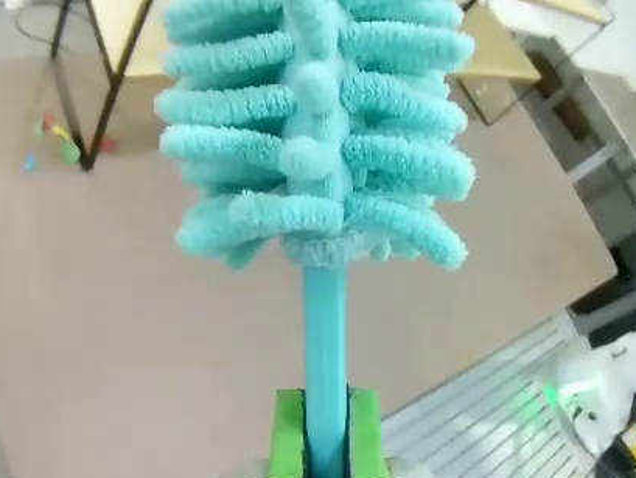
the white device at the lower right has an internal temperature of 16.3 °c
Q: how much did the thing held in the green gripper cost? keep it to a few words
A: can't tell from the photo
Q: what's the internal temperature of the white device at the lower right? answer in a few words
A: 16.3 °c
Q: How far away from the viewer does pixel [167, 279] sit? Roughly is fine.
A: ~63 cm
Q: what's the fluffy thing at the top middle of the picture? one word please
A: duster
Q: Is pixel [495, 218] set back farther from the camera than the teal duster seen at [316, 87]?
A: Yes
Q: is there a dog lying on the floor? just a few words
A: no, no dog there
